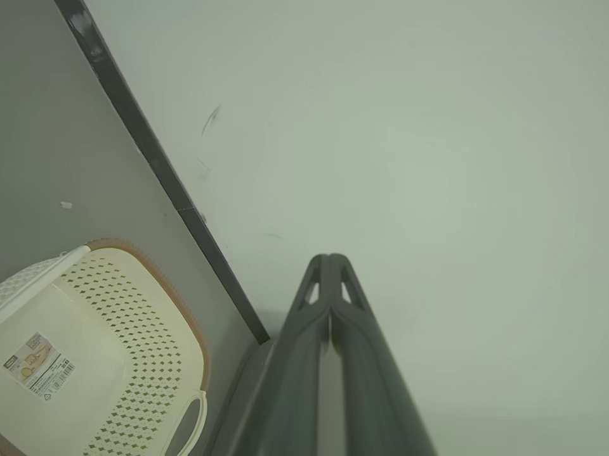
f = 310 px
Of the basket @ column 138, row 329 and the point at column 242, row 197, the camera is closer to the basket @ column 138, row 329.
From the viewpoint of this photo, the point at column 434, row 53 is 39.9 centimeters away.
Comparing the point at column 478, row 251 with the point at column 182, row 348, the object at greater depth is the point at column 478, row 251.
